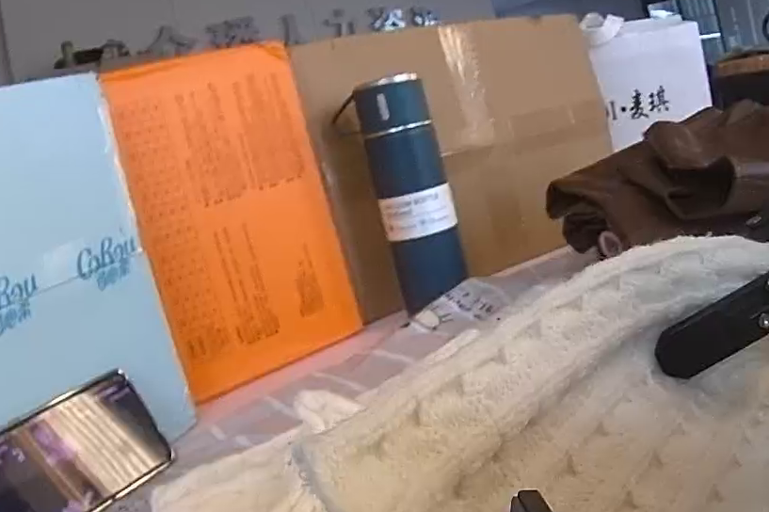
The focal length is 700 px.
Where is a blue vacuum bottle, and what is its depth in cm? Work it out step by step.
Position in the image: (418, 212)
Edge pixels: (379, 201), (447, 182)
Apparent size = √((447 - 379)² + (201 - 182)²) = 71 px
True size ≈ 6.3 cm
Distance from the camera = focal length · true size / apparent size = 700 · 6.3 / 71 = 62.1 cm
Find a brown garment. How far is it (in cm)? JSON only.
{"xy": [711, 169], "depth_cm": 48.5}
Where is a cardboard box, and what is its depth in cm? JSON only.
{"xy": [512, 89], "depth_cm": 76.2}
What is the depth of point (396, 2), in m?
5.130
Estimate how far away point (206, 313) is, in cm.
56.7
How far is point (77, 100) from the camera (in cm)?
42.6
